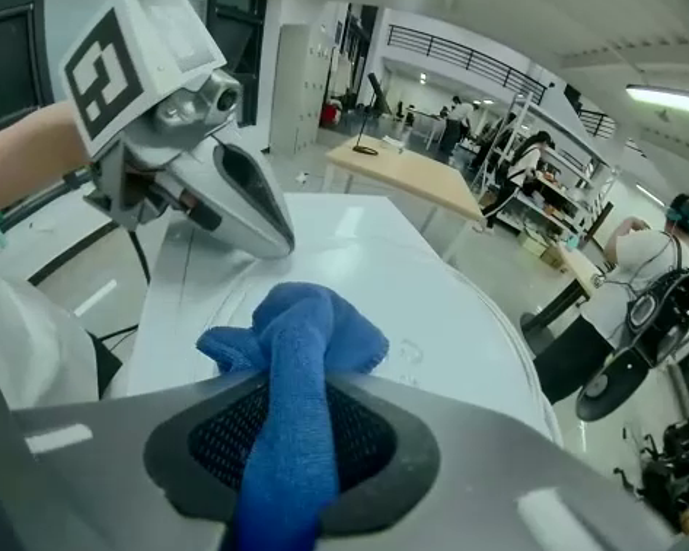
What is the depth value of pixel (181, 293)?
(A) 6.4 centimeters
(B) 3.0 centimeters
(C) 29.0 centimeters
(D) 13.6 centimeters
(D) 13.6 centimeters
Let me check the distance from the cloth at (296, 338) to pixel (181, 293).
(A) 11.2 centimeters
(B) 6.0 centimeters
(A) 11.2 centimeters
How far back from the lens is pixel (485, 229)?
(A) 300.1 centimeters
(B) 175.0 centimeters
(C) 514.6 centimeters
(A) 300.1 centimeters
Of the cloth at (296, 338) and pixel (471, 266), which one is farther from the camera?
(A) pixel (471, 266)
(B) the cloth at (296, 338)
(A) pixel (471, 266)
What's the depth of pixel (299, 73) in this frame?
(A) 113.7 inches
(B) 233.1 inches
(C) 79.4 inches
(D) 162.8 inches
(C) 79.4 inches
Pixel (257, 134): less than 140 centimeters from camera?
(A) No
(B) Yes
(A) No
